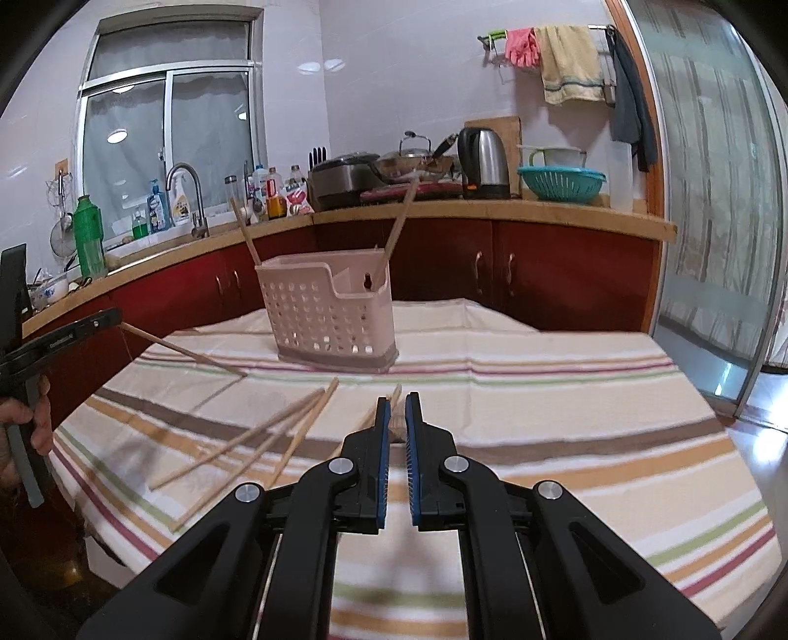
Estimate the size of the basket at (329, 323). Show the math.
Real size ~ 16.5 cm
Opposite edges: (320, 252), (333, 369)
Apparent size = sqrt((333 - 320)**2 + (369 - 252)**2) = 118 px
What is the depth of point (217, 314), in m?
0.875
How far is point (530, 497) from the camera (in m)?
0.063
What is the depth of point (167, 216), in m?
1.065
